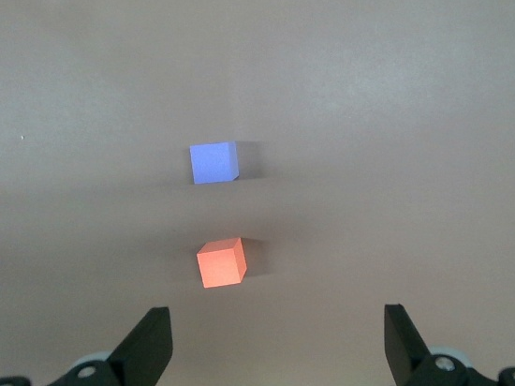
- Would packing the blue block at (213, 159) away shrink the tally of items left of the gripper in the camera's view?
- yes
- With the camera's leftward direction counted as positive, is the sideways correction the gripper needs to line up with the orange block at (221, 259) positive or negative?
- positive
